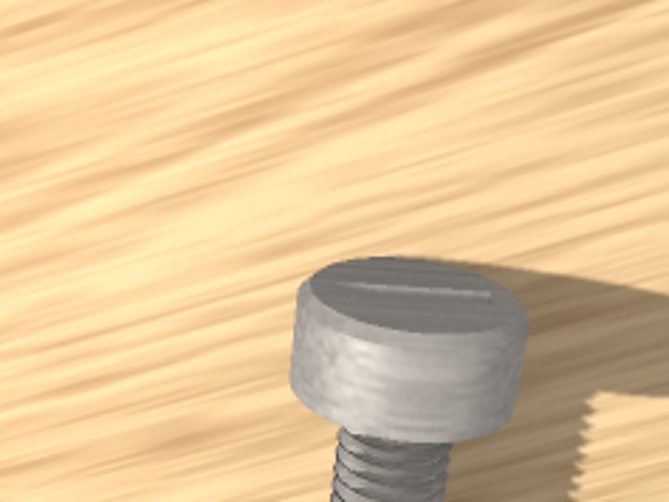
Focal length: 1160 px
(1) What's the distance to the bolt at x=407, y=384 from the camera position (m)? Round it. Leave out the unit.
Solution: 0.11
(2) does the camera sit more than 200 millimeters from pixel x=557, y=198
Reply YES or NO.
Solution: NO.
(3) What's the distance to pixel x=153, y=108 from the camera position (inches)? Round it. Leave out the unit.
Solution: 5
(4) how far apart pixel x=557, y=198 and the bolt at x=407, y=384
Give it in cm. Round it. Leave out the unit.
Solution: 3
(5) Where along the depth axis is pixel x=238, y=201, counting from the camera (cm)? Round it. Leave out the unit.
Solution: 12
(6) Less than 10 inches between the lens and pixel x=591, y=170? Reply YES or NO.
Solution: YES.
